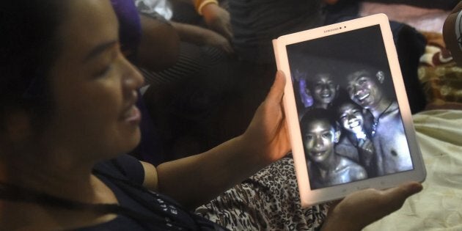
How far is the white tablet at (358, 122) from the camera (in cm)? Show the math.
Edges: (328, 25), (364, 189)
Actual size ≈ 20.1 cm
Size in the image = √((364 - 328)² + (189 - 25)²) = 168 px
Focal length ≈ 480 px
Distance from the camera = focal length · actual size / size in the image = 480 · 20.1 / 168 = 57.4 cm
